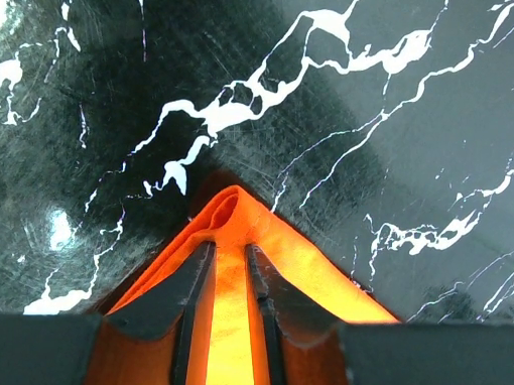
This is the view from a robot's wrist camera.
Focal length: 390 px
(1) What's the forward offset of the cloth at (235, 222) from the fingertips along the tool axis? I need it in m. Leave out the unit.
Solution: 0.006
